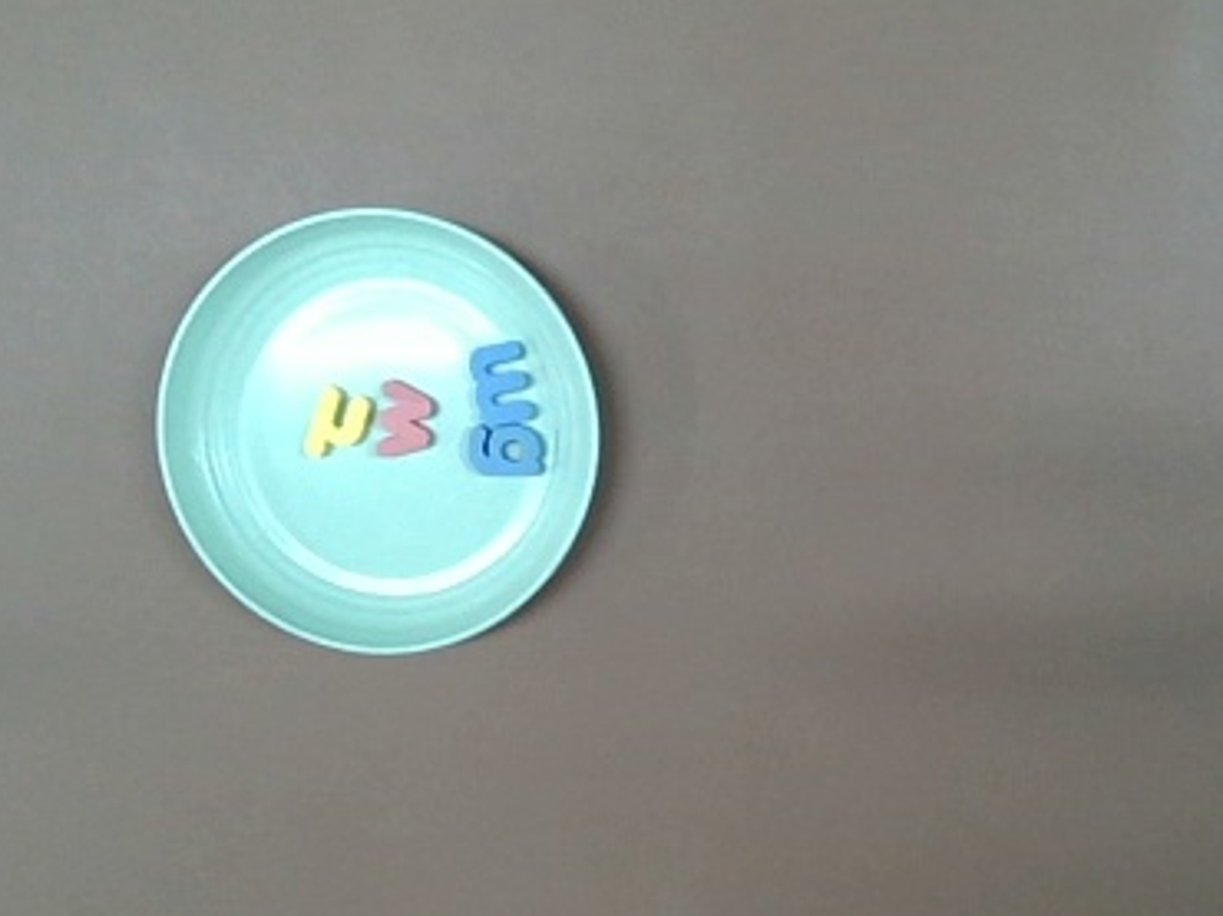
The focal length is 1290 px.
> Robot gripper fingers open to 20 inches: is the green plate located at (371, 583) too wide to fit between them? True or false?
false
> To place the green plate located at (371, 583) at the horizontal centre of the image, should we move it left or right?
right
